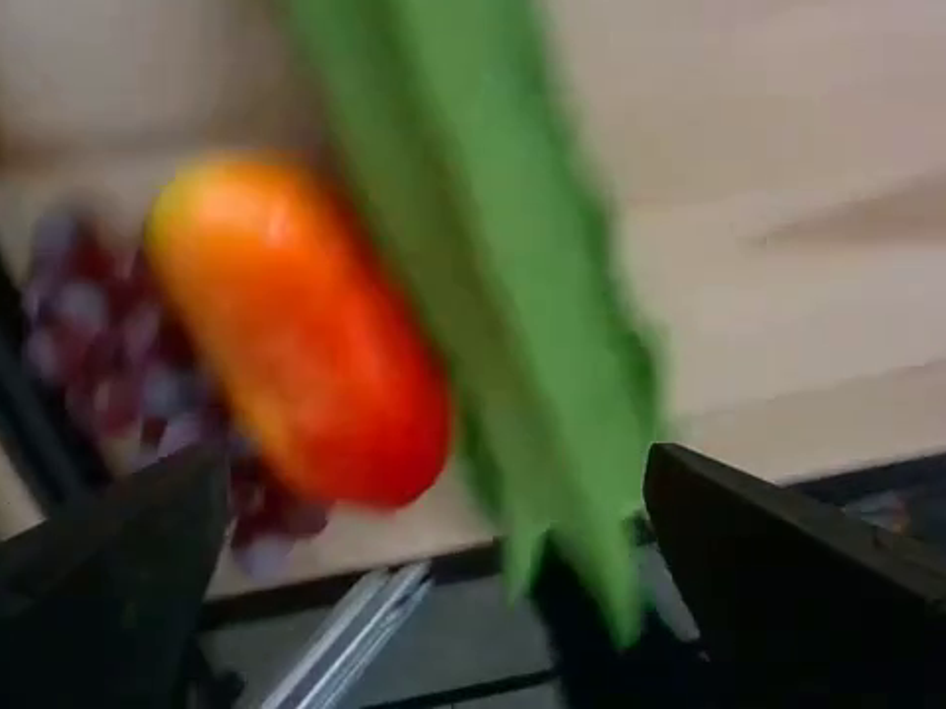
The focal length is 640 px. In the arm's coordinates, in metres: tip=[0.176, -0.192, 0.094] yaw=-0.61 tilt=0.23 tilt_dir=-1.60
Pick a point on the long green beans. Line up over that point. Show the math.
Long green beans: at (487, 296)
Where the gripper would land: (399, 303)
Error right in the picture: about 0.024 m
Error up in the picture: about -0.001 m
Picture right, in the arm's axes = (cos(yaw), sin(yaw)) = (cos(-0.61), sin(-0.61)) = (0.820, -0.573)
Picture up, in the arm's axes = (-sin(yaw), cos(yaw)) = (0.573, 0.820)
Move = error right * picture right + error up * picture up = 0.024 * (0.820, -0.573) + (-0.001) * (0.573, 0.820) = (0.019, -0.015) m
Goal = tip + move = (0.176, -0.192) + (0.019, -0.015) = (0.195, -0.207) m
Length of the move = sqrt(0.019^2 + (-0.015)^2) = 0.024 m
Lined up before moving (within 0.02 m)? 0.024 >= 0.02, so no
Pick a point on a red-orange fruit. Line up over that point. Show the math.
Red-orange fruit: at (300, 325)
Where the gripper would land: (399, 303)
Error right in the picture: about -0.026 m
Error up in the picture: about -0.001 m
Picture right, in the arm's axes = (cos(yaw), sin(yaw)) = (cos(-0.61), sin(-0.61)) = (0.820, -0.573)
Picture up, in the arm's axes = (-sin(yaw), cos(yaw)) = (0.573, 0.820)
Move = error right * picture right + error up * picture up = -0.026 * (0.820, -0.573) + (-0.001) * (0.573, 0.820) = (-0.022, 0.014) m
Goal = tip + move = (0.176, -0.192) + (-0.022, 0.014) = (0.154, -0.178) m
Length of the move = sqrt((-0.022)^2 + 0.014^2) = 0.026 m
Lined up before moving (within 0.02 m)? 0.026 >= 0.02, so no
